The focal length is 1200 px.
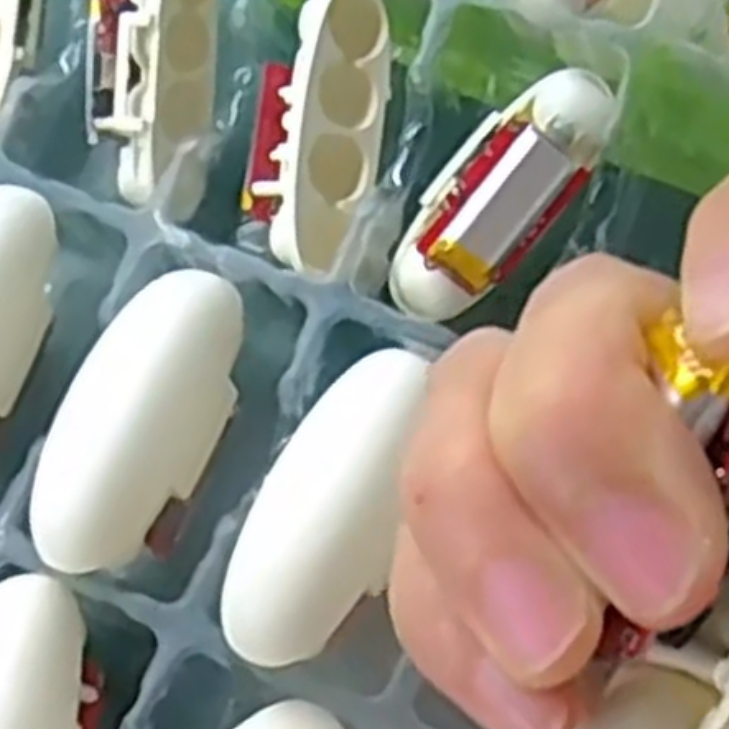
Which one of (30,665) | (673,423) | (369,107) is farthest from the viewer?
(369,107)

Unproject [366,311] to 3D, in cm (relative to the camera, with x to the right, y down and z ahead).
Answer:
(0.0, -1.1, 24.7)

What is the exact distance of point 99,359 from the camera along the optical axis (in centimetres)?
24.8

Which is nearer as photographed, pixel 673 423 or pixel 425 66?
pixel 673 423

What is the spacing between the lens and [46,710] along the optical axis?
0.776ft

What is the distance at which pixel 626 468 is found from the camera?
10.7 centimetres

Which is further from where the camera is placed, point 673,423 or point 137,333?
point 137,333

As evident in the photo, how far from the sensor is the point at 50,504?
238 millimetres

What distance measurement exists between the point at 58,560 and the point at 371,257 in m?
0.09

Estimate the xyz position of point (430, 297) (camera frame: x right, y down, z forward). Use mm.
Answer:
(14, -14, 256)

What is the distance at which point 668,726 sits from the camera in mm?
123

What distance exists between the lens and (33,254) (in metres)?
0.26

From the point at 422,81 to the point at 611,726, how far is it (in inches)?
6.40

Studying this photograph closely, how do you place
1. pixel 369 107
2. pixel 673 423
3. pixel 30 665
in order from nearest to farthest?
pixel 673 423 < pixel 30 665 < pixel 369 107

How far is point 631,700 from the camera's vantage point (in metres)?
0.12

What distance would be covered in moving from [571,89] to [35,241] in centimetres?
12.0

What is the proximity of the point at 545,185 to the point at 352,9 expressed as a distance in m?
0.06

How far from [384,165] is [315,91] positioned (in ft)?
0.08

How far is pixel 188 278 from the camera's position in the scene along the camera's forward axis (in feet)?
0.84

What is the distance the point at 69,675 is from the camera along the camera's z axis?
0.24 m

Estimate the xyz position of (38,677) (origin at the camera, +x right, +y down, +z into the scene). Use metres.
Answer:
(-0.062, 0.059, 0.237)

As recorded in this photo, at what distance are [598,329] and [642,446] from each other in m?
0.01

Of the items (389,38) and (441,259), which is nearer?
(441,259)
